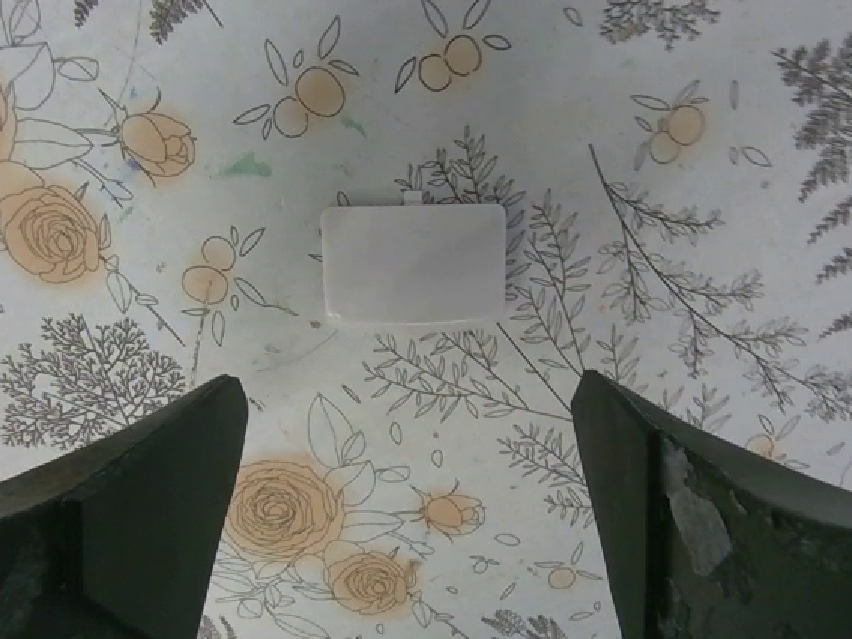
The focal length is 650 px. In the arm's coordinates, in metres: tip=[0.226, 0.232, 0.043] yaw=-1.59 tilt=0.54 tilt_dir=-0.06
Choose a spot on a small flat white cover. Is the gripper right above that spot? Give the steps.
Small flat white cover: at (412, 262)
Spot straight below the gripper: (406, 331)
Gap right in the picture ≈ 0.002 m
Gap up in the picture ≈ 0.021 m
Picture right, in the arm's axes = (cos(yaw), sin(yaw)) = (cos(-1.59), sin(-1.59)) = (-0.019, -1.000)
Picture up, in the arm's axes = (-sin(yaw), cos(yaw)) = (1.000, -0.019)
Move = gap right × picture right + gap up × picture up = 0.002 × (-0.019, -1.000) + 0.021 × (1.000, -0.019) = (0.021, -0.002) m
Target = tip + move = (0.226, 0.232) + (0.021, -0.002) = (0.247, 0.230) m
Length of the move = √(0.021² + (-0.002)²) = 0.021 m
Lined up (within 0.02 m)? 0.021 ≥ 0.02, so no
